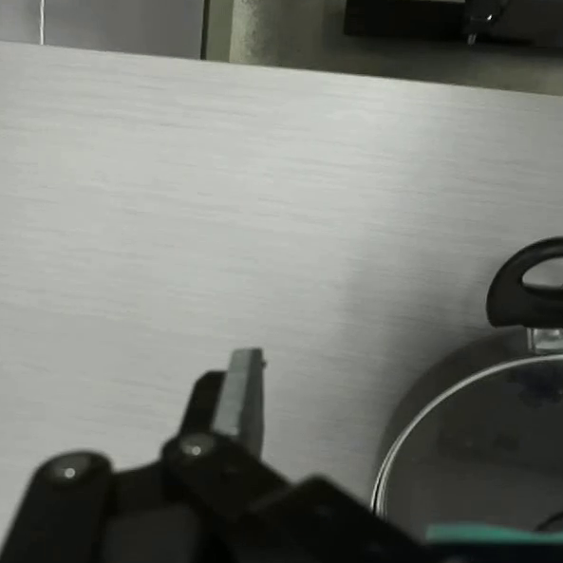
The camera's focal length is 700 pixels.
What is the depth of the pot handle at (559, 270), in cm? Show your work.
Real size ~ 5.5 cm
Edge pixels: (559, 237), (559, 328)
Size in pixels = 328 - 237 = 91 px
Depth = focal length * real size / size in pixels = 700 * 5.5 / 91 = 42.3 cm
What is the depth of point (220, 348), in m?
0.57
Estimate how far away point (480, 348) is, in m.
0.50
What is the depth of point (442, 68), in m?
1.46
